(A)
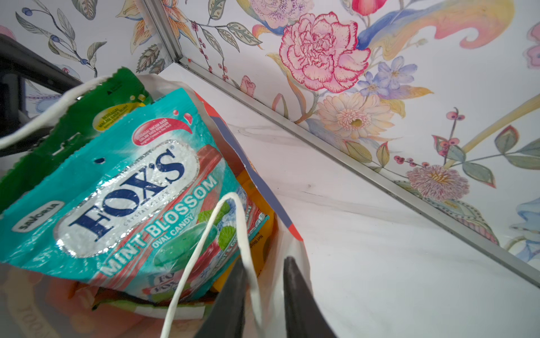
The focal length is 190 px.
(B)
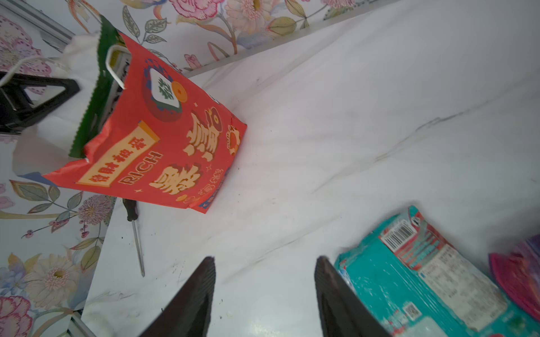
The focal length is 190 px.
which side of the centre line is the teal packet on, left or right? right
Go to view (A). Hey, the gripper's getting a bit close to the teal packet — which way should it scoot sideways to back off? right
